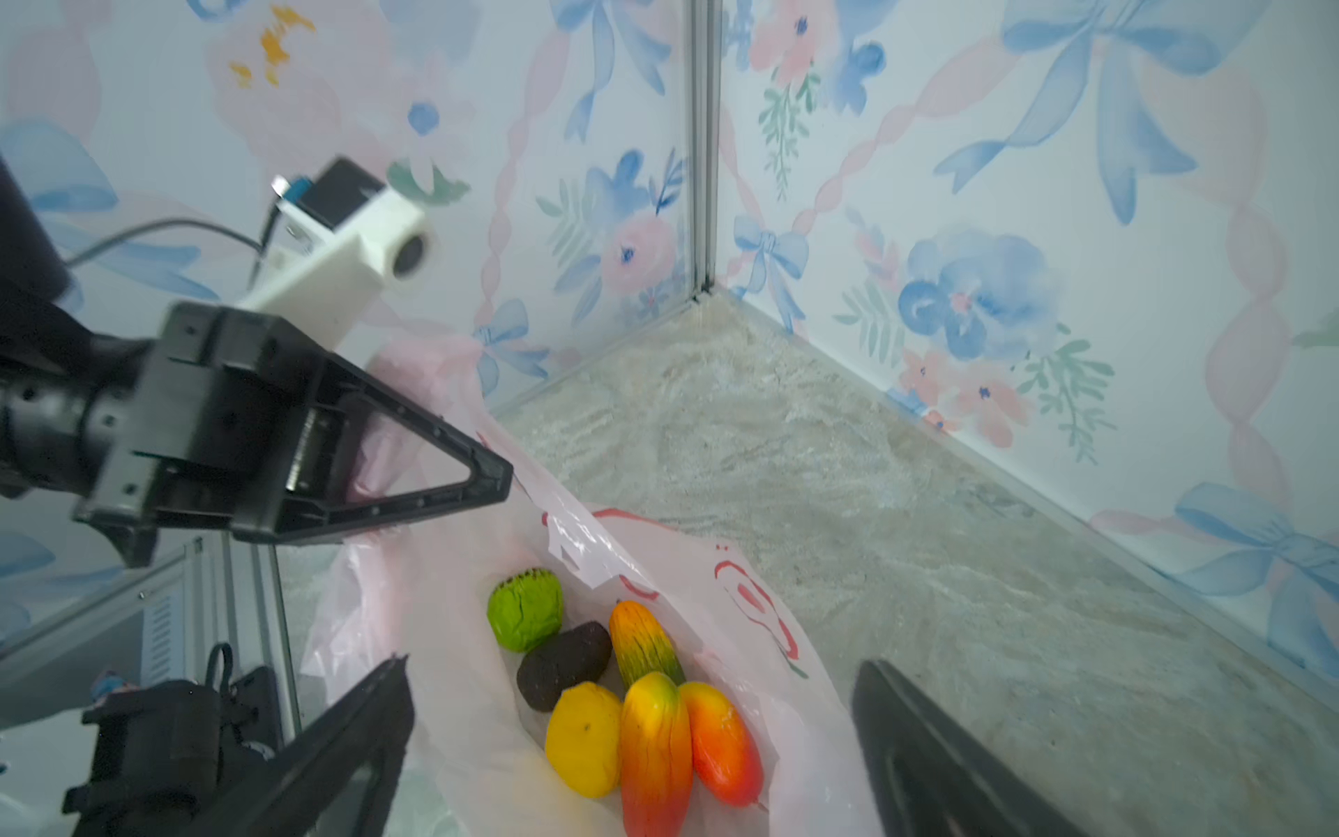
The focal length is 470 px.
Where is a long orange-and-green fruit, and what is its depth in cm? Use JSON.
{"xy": [653, 730], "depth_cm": 32.0}
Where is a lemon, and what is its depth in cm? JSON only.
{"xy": [583, 725], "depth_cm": 35.2}
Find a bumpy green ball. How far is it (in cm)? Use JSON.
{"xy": [527, 597], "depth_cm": 42.9}
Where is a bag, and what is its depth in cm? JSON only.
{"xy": [411, 582], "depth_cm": 20.3}
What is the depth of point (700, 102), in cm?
63.7
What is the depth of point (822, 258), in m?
0.620
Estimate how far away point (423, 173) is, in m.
0.498
